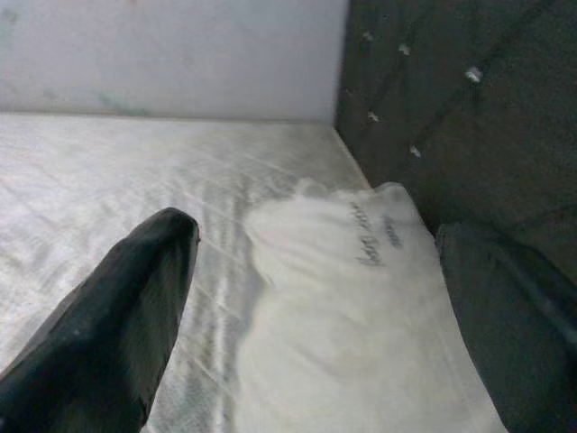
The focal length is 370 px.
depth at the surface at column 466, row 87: 0.553 m
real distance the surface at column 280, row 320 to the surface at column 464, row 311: 0.329 m
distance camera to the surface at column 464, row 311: 0.090 m
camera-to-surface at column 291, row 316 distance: 0.401 m
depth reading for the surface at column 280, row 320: 0.401 m
